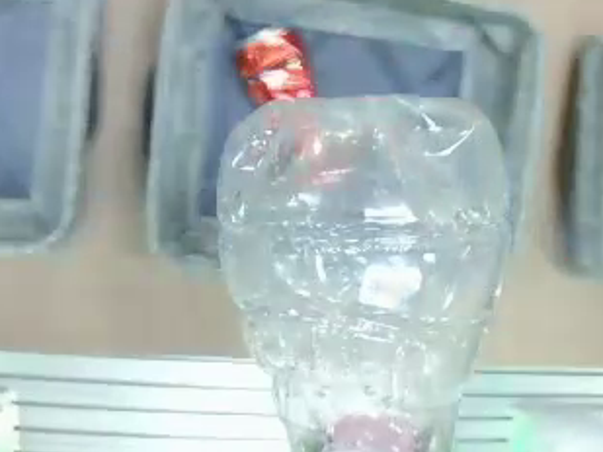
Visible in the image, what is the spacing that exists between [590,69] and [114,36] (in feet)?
1.32

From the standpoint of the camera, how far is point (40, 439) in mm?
708

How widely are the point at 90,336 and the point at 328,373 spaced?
0.50 meters

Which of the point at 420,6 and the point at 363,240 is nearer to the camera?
the point at 363,240

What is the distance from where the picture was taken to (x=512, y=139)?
542 mm

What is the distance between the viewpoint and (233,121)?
556mm

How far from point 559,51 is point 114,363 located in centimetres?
53.9

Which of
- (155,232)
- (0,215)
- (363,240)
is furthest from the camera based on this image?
(0,215)

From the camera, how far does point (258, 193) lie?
0.367 ft

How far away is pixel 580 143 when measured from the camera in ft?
1.93

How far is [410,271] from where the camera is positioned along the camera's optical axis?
0.337ft

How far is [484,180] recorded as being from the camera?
112 millimetres

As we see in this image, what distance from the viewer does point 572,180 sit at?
60.4cm

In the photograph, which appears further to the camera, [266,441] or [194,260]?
[266,441]

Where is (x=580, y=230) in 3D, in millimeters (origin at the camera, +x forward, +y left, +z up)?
(591, -245, -1)

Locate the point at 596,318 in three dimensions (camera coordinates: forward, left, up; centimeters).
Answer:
(65.4, -29.1, -8.8)

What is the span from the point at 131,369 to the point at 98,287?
0.614 feet
